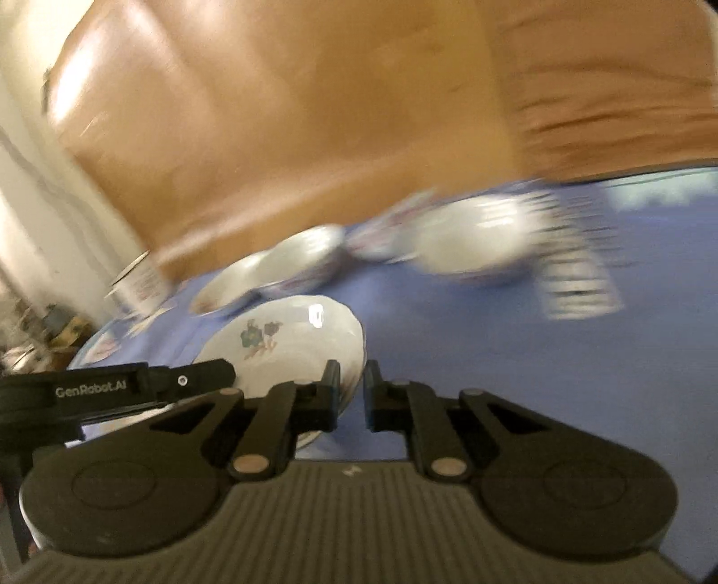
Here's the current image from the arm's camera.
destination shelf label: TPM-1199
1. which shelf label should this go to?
TPM-1199
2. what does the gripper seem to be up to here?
it seems to be picking up or moving a piece of white dishware.
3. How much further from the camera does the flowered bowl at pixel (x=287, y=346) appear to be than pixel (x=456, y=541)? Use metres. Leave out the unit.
0.143
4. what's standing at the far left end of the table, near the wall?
it looks like a white mug with a dark rim.
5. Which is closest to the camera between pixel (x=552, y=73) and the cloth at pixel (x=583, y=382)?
cloth at pixel (x=583, y=382)
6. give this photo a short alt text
black gripper at a table of white dishes
